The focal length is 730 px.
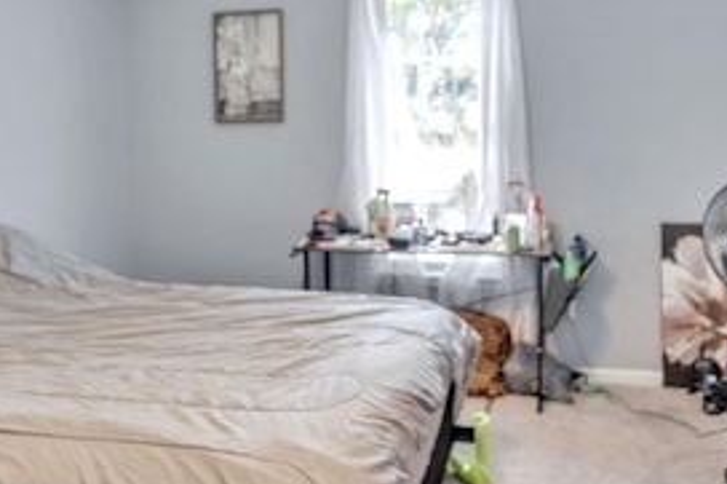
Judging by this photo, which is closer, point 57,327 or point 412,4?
point 57,327

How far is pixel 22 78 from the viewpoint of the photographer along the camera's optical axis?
340 centimetres

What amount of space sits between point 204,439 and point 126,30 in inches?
128

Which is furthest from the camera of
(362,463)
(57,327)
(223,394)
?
(57,327)

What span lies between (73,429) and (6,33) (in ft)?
7.79

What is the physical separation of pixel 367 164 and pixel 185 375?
6.73ft

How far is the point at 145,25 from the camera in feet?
13.5

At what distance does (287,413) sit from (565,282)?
89.5 inches

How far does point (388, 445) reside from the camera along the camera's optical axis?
164 centimetres

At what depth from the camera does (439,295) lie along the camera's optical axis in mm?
3848

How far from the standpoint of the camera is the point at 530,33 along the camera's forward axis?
3.56 meters

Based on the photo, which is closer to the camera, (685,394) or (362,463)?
(362,463)

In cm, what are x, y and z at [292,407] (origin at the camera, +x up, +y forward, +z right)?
(-36, 172, -16)

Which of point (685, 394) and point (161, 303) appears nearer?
point (161, 303)

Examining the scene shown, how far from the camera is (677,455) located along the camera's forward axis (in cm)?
295

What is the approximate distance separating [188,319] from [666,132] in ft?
7.91

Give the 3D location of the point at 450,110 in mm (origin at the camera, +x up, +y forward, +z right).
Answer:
(695, 3747, 453)

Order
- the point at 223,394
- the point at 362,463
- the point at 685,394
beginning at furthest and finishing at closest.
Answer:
the point at 685,394 → the point at 223,394 → the point at 362,463

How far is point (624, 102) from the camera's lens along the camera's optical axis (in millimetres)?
3513

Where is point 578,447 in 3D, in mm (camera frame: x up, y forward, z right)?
(-792, 3040, 855)

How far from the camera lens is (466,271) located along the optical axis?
148 inches

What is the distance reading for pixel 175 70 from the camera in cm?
413

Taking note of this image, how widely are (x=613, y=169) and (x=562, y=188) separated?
26 cm
